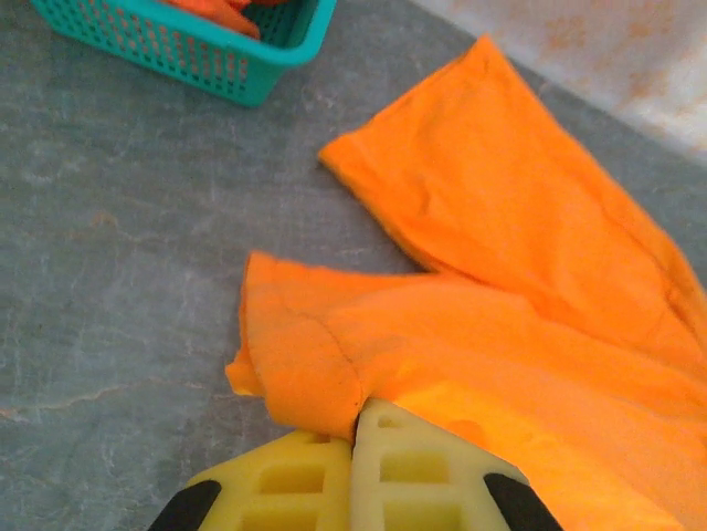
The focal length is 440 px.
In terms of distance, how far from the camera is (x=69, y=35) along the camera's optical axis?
382 mm

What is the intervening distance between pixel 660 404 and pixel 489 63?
424mm

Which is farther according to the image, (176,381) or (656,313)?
(656,313)

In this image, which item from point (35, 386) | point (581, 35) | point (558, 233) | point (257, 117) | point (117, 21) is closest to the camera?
point (35, 386)

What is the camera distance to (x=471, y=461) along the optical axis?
0.068 meters

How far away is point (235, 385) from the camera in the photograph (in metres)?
0.328

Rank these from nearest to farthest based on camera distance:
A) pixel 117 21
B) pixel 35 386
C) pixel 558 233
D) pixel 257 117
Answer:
pixel 35 386 → pixel 117 21 → pixel 257 117 → pixel 558 233

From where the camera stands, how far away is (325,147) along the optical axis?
16.65 inches

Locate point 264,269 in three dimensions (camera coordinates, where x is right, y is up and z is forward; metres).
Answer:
(-0.070, -0.002, 0.363)

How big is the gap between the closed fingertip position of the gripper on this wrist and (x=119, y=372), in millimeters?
275

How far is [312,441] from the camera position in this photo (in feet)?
0.253

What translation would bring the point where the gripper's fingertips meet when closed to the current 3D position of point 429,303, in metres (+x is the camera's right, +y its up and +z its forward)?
(0.068, 0.003, 0.277)

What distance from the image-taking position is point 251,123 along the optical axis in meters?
0.413

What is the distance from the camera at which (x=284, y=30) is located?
1.524ft

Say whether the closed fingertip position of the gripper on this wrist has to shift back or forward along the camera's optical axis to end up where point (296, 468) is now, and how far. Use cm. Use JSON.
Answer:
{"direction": "back", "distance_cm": 2.2}

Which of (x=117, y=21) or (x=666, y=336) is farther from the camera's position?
(x=666, y=336)

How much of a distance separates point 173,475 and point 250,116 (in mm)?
312

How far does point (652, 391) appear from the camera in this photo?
0.423m

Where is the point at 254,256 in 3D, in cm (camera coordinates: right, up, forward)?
(-7.9, 0.9, 36.9)

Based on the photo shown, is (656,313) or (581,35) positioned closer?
(656,313)

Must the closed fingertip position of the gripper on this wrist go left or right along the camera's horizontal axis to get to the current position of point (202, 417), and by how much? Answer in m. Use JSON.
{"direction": "left", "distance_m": 0.108}

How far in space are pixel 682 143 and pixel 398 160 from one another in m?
0.494

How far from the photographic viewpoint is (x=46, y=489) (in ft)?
0.902

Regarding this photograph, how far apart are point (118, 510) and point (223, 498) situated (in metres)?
0.289

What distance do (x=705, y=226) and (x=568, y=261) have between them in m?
0.292

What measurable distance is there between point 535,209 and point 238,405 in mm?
365

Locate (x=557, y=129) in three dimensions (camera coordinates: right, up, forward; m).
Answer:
(0.254, 0.166, 0.525)
